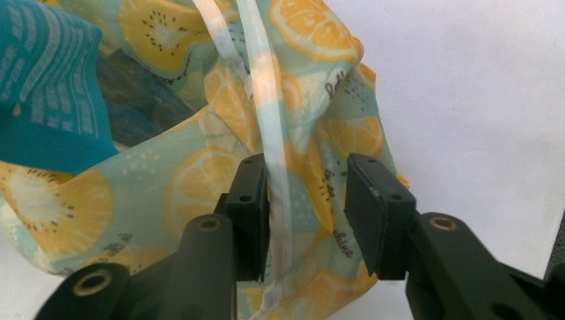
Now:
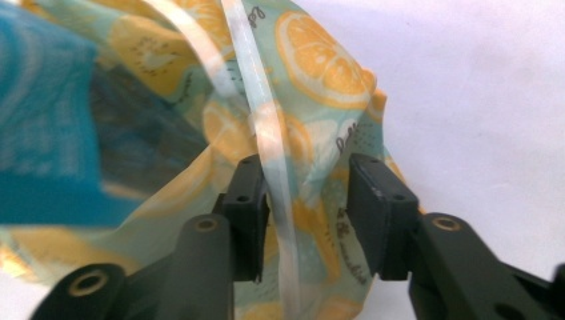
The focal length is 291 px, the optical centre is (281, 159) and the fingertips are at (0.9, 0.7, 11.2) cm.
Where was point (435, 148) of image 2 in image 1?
[413, 122]
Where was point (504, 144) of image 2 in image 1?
[474, 116]
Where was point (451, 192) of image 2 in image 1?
[427, 161]
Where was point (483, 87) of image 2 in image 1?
[454, 65]
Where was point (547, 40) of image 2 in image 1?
[511, 20]
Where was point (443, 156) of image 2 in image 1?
[420, 129]
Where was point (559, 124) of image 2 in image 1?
[522, 96]
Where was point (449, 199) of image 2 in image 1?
[426, 167]
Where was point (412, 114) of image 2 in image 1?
[392, 92]
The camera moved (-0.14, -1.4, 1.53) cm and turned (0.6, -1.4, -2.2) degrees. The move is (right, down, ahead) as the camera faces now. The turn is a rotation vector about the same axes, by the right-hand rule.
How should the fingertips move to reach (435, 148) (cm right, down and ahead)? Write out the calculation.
Match in image 1: (413, 122)
Lens distortion: small
With the camera's turn undone = (413, 122) rotated by (-0.6, 1.4, 2.2) degrees = (423, 130)
Shift in y = 130 - 148 = -18 px
Pixels from centre = 130 - 159 = -29 px
Depth = (focal length * move down - pixels from centre * move ahead) / shift = (291 * (-1.4) - (-29) * 1.53) / (-18) = (-407.4 - (-44.37)) / (-18) = -363.03 / (-18) = 20.2 cm
Right of the camera = (x - centre x) * depth / focal length = (435 - 281) * 20.2 / 291 = 10.7 cm
Down from the camera = (y - centre y) * depth / focal length = (148 - 159) * 20.2 / 291 = -0.8 cm
From the fingertips = (right, down, depth) - fingertips = (10.7, -0.8, 20.2) - (0.9, 0.7, 11.2) = (9.8, -1.5, 9.0) cm
If I closed now, would that point be between the fingertips? no
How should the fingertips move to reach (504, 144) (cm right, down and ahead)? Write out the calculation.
Match in image 1: (474, 116)
Lens distortion: small
With the camera's turn undone = (474, 116) rotated by (-0.6, 1.4, 2.2) degrees = (486, 126)
Shift in x = 486 - 504 = -18 px
Pixels from centre = 486 - 281 = 205 px
Depth = (focal length * move right - pixels from centre * move ahead) / shift = (291 * (-0.14) - 205 * 1.53) / (-18) = (-40.74 - 313.65) / (-18) = -354.39 / (-18) = 19.7 cm
Right of the camera = (x - centre x) * depth / focal length = (504 - 281) * 19.7 / 291 = 15.1 cm
Down from the camera = (y - centre y) * depth / focal length = (144 - 159) * 19.7 / 291 = -1.0 cm
From the fingertips = (right, down, depth) - fingertips = (15.1, -1.0, 19.7) - (0.9, 0.7, 11.2) = (14.2, -1.7, 8.5) cm
If I closed now, would that point be between the fingertips? no
